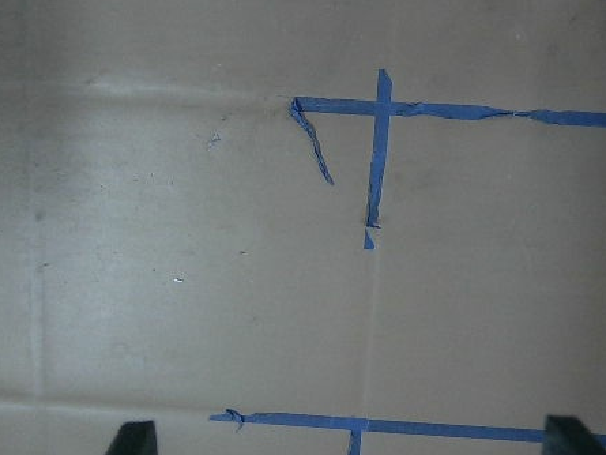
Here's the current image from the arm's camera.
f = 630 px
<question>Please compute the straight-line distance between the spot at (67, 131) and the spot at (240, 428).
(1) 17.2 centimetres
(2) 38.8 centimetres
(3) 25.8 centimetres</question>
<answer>(3)</answer>
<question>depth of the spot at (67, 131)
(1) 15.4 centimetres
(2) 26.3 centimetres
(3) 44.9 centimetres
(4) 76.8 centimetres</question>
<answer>(3)</answer>
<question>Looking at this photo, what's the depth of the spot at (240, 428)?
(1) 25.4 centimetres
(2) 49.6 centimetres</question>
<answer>(2)</answer>
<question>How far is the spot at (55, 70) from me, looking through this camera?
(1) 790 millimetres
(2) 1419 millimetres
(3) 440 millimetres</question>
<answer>(3)</answer>
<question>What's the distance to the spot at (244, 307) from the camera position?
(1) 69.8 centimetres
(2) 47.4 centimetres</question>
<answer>(2)</answer>
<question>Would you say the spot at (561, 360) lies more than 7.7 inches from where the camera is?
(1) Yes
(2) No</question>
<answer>(1)</answer>
